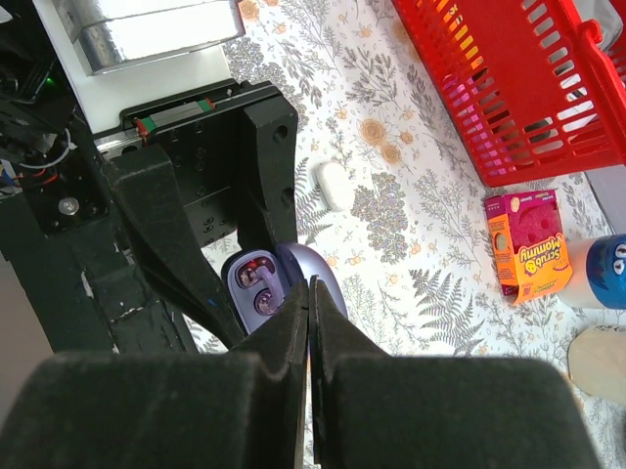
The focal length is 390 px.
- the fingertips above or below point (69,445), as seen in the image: above
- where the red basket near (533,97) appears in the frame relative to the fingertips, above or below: above
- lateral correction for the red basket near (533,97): right
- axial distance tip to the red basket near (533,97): 34 cm
